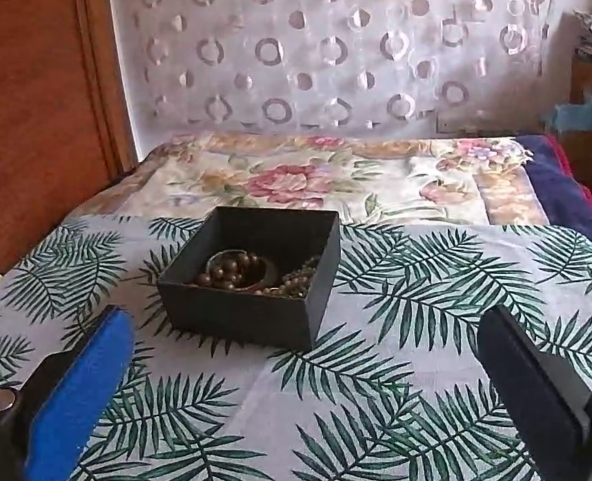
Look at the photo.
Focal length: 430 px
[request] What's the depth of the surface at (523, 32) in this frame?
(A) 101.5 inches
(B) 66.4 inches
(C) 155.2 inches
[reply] (B)
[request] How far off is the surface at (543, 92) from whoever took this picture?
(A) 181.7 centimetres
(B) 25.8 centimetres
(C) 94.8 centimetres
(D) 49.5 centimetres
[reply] (A)
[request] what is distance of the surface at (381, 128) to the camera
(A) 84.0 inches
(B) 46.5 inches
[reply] (A)
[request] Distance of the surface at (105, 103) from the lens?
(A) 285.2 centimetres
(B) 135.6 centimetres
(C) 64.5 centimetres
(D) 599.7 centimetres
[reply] (B)
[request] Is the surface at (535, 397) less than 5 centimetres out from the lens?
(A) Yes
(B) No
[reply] (B)
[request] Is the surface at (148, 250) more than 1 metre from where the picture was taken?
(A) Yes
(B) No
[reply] (B)
